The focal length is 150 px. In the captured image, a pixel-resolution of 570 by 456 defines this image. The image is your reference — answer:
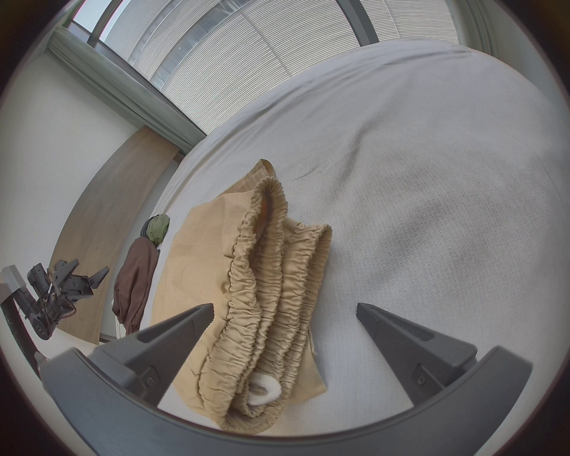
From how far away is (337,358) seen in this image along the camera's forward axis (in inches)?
3.00

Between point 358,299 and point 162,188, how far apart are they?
1.325 meters

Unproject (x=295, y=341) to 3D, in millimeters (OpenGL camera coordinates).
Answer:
(7, -71, -84)

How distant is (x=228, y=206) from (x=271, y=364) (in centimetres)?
14.6

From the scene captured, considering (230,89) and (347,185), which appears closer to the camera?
(347,185)

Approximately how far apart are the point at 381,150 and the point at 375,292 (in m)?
0.126

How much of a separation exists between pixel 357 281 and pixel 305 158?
0.152m

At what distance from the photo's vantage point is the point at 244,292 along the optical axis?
87mm

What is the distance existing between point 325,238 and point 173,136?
1.475 meters

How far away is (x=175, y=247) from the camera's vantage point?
195mm

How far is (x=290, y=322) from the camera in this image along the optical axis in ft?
0.273

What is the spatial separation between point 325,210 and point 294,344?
0.343 ft

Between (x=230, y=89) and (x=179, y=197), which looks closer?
(x=179, y=197)

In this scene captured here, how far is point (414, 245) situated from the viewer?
80mm

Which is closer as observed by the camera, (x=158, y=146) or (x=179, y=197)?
(x=179, y=197)

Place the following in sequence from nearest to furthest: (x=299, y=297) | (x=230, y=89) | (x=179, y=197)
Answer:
1. (x=299, y=297)
2. (x=179, y=197)
3. (x=230, y=89)

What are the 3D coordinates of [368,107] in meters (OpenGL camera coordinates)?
(0.119, 0.171, -0.165)

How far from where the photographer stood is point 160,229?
0.404 metres

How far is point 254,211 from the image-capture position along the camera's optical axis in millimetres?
94

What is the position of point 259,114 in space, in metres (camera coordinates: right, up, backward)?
(-0.084, 0.371, -0.431)

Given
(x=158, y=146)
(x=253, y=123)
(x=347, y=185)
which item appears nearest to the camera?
(x=347, y=185)

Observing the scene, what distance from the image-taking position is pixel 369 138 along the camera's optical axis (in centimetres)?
13.8

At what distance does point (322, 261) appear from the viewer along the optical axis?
10.1cm
